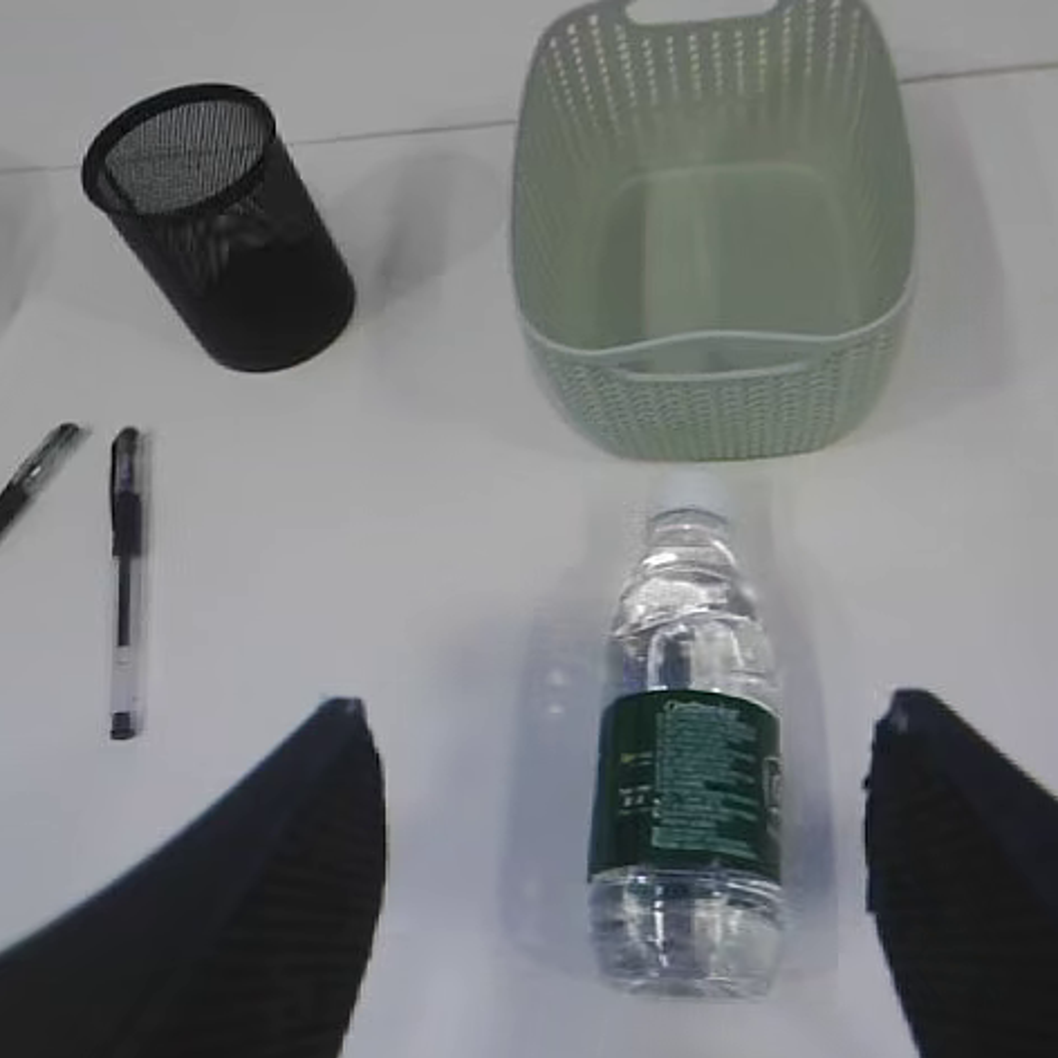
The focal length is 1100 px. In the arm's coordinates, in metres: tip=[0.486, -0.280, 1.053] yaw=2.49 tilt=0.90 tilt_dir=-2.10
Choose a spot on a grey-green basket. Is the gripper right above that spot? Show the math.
Grey-green basket: at (713, 225)
Spot straight below the gripper: (724, 924)
Error right in the picture ≈ 0.008 m
Error up in the picture ≈ 0.324 m
Picture right, in the arm's axes = (cos(yaw), sin(yaw)) = (cos(2.49), sin(2.49)) = (-0.795, 0.606)
Picture up, in the arm's axes = (-sin(yaw), cos(yaw)) = (-0.606, -0.795)
Move = error right × picture right + error up × picture up = 0.008 × (-0.795, 0.606) + 0.324 × (-0.606, -0.795) = (-0.203, -0.253) m
New position = tip + move = (0.486, -0.280) + (-0.203, -0.253) = (0.283, -0.533) m
Length of the move = √((-0.203)² + (-0.253)²) = 0.324 m
Lined up (within 0.02 m)? 0.324 ≥ 0.02, so no
